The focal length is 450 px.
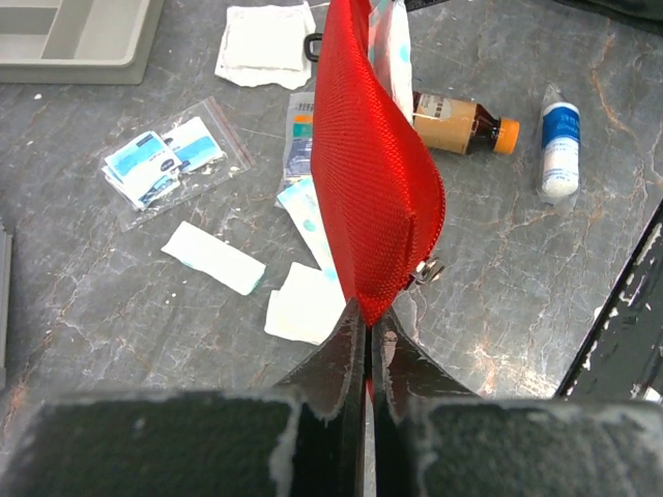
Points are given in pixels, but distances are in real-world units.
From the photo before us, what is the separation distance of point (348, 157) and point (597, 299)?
30.7 cm

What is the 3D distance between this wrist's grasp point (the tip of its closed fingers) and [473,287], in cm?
23.2

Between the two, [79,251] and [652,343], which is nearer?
[652,343]

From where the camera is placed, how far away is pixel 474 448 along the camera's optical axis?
3.0 cm

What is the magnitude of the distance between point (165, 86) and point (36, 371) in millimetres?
282

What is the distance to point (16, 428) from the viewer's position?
358mm

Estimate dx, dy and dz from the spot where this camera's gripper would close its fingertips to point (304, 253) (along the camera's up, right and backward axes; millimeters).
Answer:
(15, -35, -234)

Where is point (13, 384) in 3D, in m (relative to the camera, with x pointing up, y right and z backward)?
(-0.106, -0.245, -0.371)

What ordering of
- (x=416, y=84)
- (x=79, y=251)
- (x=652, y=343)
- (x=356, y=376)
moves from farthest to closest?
(x=416, y=84)
(x=79, y=251)
(x=652, y=343)
(x=356, y=376)

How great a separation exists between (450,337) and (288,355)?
0.127 m

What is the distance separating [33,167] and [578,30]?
0.554 metres

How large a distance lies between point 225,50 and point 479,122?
265 mm

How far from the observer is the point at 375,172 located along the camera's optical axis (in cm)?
11.0

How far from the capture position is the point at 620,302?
0.337 metres

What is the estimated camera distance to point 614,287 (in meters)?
0.347

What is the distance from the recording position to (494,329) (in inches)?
13.46

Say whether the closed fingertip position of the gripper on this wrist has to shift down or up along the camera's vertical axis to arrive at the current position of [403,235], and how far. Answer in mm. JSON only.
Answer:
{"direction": "up", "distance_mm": 22}

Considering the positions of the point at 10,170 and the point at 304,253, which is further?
the point at 10,170

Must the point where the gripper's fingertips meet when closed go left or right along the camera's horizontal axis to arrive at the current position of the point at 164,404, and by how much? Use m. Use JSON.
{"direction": "left", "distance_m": 0.025}

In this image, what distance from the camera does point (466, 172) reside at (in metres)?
0.394

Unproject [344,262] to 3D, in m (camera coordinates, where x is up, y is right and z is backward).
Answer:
(-0.004, 0.004, -0.130)

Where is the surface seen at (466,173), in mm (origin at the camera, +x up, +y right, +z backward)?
(68, 122, -393)

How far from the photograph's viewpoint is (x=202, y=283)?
383mm

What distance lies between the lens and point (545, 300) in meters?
0.345

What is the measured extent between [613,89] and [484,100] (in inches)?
5.06

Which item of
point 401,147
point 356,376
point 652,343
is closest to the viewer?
point 356,376

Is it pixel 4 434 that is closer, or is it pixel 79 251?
pixel 4 434
